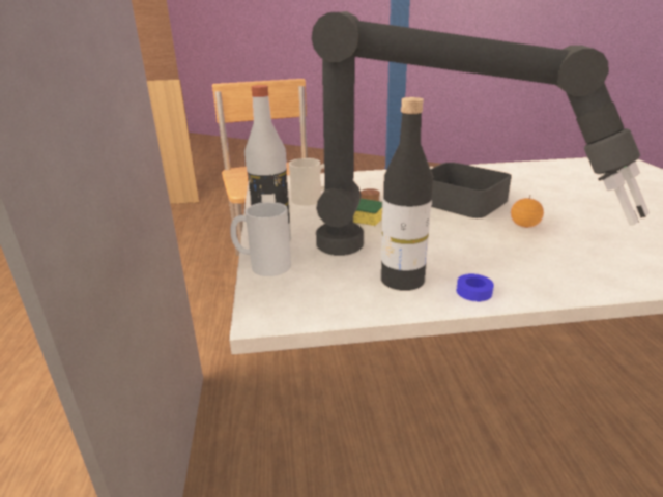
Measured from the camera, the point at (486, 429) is 1406 millimetres away.
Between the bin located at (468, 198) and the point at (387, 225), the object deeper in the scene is the bin located at (468, 198).
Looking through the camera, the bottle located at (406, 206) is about 709 millimetres away.
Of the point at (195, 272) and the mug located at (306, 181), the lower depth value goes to the mug located at (306, 181).
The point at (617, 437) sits 1369 millimetres from the camera.
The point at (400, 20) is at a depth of 1931 millimetres.
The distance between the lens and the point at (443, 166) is 1192 millimetres.
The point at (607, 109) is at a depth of 748 millimetres.
